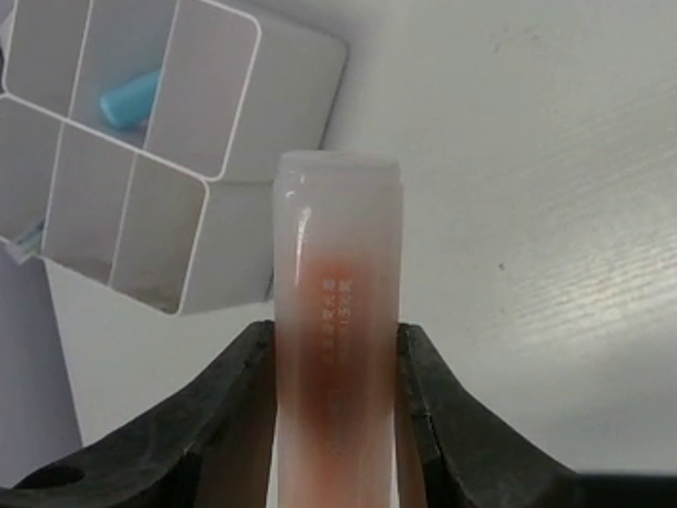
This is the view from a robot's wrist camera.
The distance between the lens and the point at (295, 120) is 43.8 centimeters.
The point at (339, 193) and the point at (295, 120) are 31.6 centimeters apart.
In the depth comparison of the point at (339, 193) and the point at (451, 214), the closer one is the point at (339, 193).
distance from the point at (611, 292) to the point at (428, 271) is roughly 10.5 centimeters
The range from the camera to the point at (428, 271) is 41.1 centimeters.
